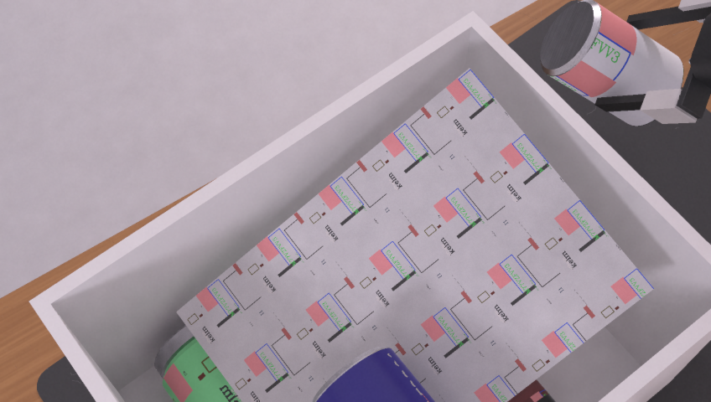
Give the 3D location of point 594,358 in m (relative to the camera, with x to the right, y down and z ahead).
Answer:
(0.212, 0.139, 0.904)

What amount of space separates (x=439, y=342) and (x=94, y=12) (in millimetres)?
1545

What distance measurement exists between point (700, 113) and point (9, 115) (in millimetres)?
1522

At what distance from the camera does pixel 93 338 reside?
2.562 ft

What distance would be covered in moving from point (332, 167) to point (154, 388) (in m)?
0.256

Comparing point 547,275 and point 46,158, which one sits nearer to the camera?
point 547,275

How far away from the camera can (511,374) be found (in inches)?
29.44

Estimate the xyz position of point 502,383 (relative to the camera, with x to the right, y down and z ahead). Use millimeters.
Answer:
(108, 135, 749)

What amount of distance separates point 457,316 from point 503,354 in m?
0.043

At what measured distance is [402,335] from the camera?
0.765 metres

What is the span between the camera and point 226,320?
794 mm

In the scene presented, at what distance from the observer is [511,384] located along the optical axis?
2.452 feet

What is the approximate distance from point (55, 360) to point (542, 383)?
1.418 ft

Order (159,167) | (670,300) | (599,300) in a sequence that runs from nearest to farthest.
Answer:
(599,300) < (670,300) < (159,167)

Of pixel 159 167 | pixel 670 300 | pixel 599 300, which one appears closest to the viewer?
pixel 599 300

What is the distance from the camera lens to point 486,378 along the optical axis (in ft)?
2.465

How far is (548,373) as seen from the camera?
2.944 feet

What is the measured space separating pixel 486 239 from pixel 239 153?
1.239 metres

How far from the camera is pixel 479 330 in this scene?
0.754 meters

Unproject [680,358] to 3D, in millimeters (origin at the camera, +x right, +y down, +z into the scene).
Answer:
(224, 108, 701)

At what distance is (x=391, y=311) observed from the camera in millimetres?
768

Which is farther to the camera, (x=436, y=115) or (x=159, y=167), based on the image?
(x=159, y=167)
